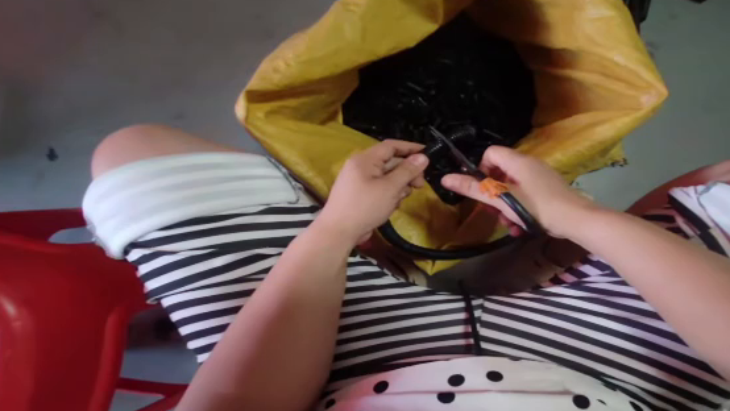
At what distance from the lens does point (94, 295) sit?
1.412 ft

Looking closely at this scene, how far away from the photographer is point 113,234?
0.39 m

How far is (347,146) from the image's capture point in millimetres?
544

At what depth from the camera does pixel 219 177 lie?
0.39 m

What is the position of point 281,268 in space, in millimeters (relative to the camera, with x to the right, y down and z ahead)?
(-63, 67, 339)

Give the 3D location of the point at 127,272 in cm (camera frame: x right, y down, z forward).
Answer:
(-23.3, 9.3, 45.9)

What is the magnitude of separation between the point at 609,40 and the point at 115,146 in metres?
0.50

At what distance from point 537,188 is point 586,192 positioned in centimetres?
53.6

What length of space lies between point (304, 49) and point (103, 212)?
0.28m

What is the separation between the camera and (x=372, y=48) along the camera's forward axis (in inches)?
20.13

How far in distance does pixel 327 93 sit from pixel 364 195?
10.93 inches

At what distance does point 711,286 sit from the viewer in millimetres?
231

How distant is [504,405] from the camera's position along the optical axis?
0.24 meters

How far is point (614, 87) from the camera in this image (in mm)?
459

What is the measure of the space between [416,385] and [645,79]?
44.9 cm

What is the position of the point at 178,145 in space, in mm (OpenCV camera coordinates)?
(-154, -64, 405)

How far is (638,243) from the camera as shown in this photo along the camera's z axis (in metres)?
0.27

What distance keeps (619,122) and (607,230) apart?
0.20 meters
